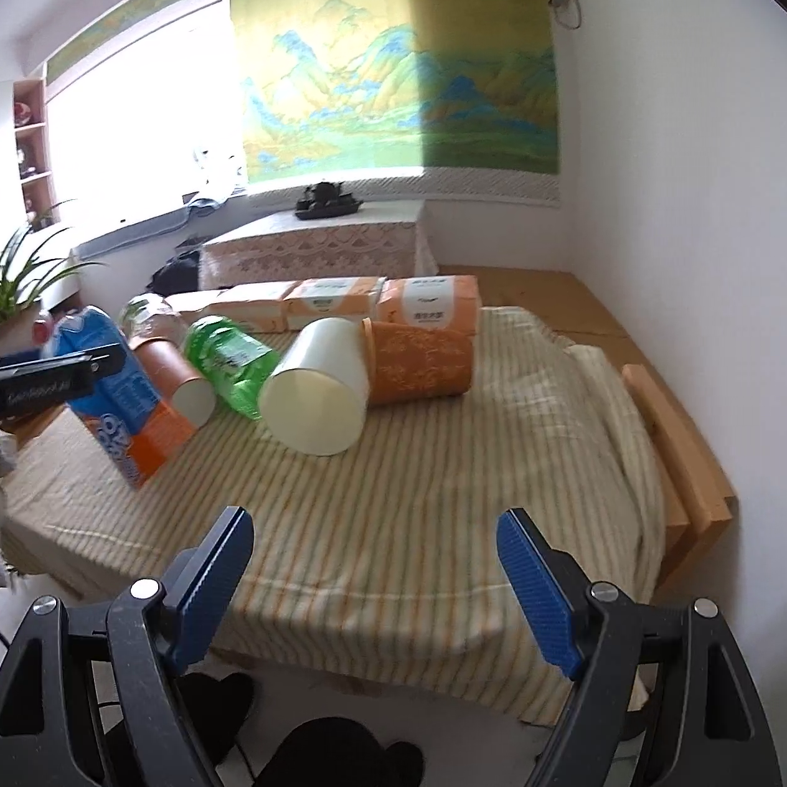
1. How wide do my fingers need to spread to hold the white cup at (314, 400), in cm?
7 cm
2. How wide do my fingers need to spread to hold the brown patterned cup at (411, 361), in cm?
6 cm
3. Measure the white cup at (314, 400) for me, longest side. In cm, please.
11 cm
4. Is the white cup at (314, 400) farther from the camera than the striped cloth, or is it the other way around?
the white cup
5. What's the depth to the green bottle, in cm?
30 cm
